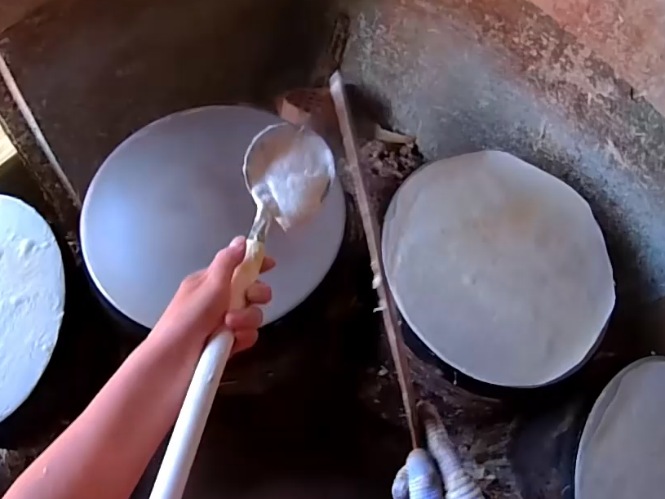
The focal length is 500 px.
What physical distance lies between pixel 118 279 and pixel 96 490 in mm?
383

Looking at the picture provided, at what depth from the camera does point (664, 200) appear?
0.732 meters

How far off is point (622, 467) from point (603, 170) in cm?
51.2

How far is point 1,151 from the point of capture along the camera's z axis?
1.057 m

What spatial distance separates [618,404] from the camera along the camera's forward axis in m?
0.614

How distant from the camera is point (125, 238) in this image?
64.3cm

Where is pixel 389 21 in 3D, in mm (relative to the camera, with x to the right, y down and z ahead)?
(120, -479, 969)

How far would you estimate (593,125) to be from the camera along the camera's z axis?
2.515ft

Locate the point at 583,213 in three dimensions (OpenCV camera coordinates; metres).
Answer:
(0.405, -0.062, 0.738)

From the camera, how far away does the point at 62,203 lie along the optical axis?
1.193m

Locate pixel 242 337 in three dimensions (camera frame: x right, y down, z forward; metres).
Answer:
(-0.070, 0.068, 0.384)

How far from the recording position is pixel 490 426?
1004mm

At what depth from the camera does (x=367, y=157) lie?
1.152 meters

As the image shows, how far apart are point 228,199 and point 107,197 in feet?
0.596

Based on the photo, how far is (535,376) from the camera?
0.611 meters

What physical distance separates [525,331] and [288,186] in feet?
1.233
